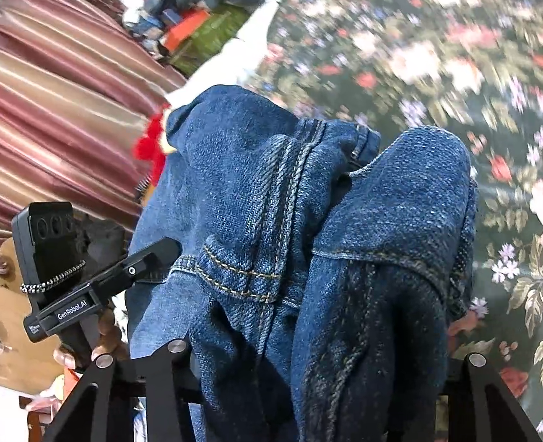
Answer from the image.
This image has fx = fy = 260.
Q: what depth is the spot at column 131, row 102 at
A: roughly 1482 mm
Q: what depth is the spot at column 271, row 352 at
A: roughly 81 mm
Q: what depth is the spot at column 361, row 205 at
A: roughly 73 mm
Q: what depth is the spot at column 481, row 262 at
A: roughly 131 mm
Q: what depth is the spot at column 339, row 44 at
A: roughly 351 mm
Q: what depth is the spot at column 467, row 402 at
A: roughly 43 mm
